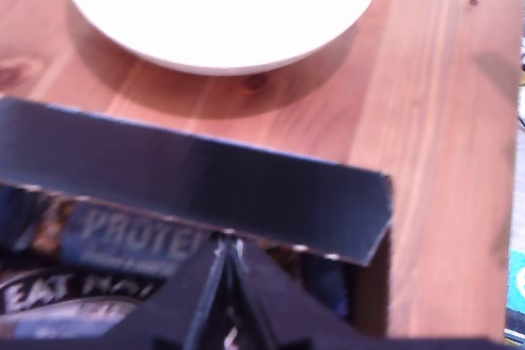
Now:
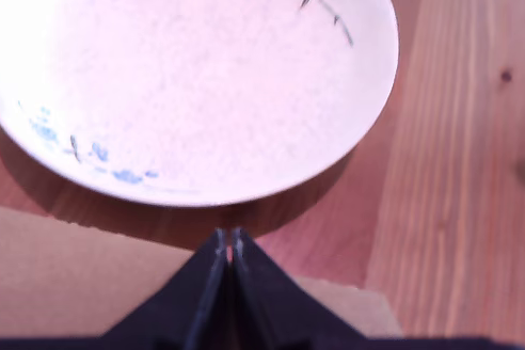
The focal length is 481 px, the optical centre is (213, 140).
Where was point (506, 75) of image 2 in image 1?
[473, 1]
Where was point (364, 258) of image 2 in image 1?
[354, 124]
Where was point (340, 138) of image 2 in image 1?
[335, 30]
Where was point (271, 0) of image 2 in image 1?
out of view
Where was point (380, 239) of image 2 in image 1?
[367, 111]
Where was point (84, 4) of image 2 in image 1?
out of view
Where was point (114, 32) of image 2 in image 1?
out of view
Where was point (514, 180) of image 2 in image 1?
[476, 73]
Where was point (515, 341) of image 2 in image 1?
[471, 179]
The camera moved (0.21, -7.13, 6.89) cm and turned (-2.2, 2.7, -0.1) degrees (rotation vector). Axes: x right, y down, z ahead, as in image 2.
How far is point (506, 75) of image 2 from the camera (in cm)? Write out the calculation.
Same point in image 1: (473, 1)
Lens distortion: small
With the camera's turn undone = (473, 1) rotated by (2.2, -2.7, 0.1) degrees = (447, -15)
Parallax in y = -15 - 75 = -90 px
Pixels from centre = -15 - 140 = -155 px
Depth = (focal length * move down - pixels from centre * move ahead) / parallax = (481 * (-7.13) - (-155) * 6.89) / (-90) = (-3429.53 - (-1067.95)) / (-90) = -2361.58 / (-90) = 26.2 cm
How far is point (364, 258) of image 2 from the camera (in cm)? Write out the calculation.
Same point in image 1: (354, 124)
Lens distortion: small
With the camera's turn undone = (354, 124) rotated by (2.2, -2.7, 0.1) degrees = (330, 106)
Parallax in y = 106 - 258 = -152 px
Pixels from centre = 106 - 140 = -34 px
Depth = (focal length * move down - pixels from centre * move ahead) / parallax = (481 * (-7.13) - (-34) * 6.89) / (-152) = (-3429.53 - (-234.26)) / (-152) = -3195.27 / (-152) = 21.0 cm
